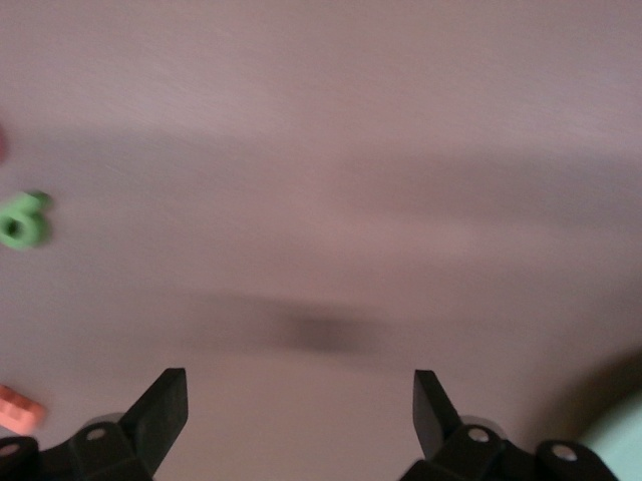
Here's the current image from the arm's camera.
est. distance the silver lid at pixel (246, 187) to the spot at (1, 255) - not visible
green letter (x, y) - (21, 221)
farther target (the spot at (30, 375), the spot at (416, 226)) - the spot at (30, 375)
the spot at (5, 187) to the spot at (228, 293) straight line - 0.134 m
